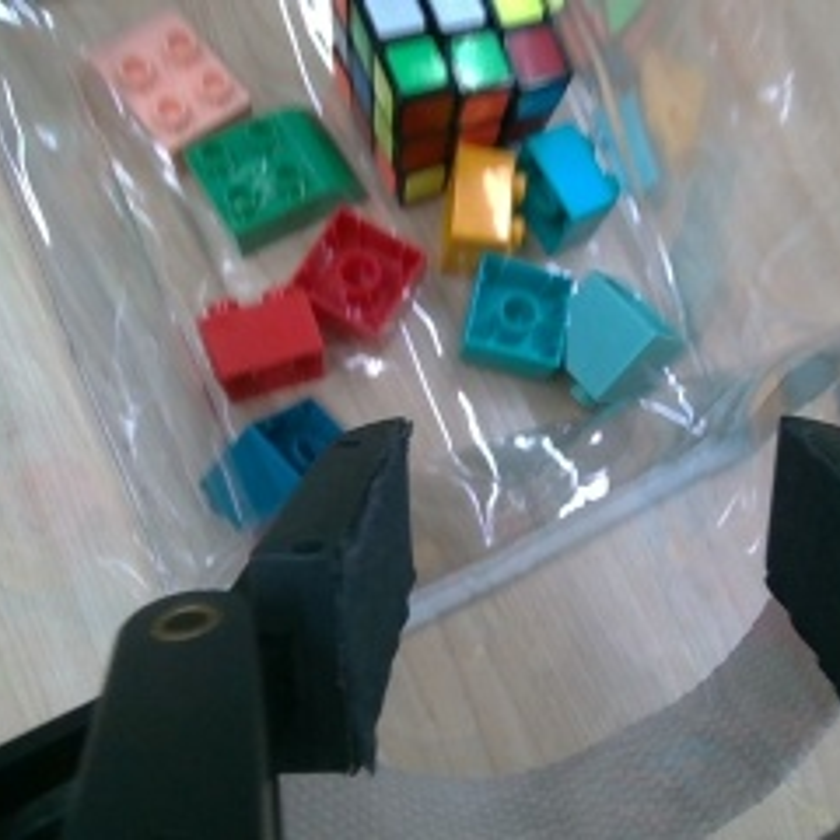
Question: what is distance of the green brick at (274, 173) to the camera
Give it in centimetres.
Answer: 23.4 centimetres from the camera.

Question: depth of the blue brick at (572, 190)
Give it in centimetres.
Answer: I'd estimate 24.7 centimetres.

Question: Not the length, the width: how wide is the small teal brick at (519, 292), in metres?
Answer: I'd estimate 0.032 metres.

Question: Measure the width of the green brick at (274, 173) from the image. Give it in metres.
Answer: 0.043 metres wide.

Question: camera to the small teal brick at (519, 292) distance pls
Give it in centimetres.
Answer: Its depth is about 24.7 centimetres.

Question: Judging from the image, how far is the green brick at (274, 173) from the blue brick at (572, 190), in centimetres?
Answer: Approximately 9.3 centimetres.

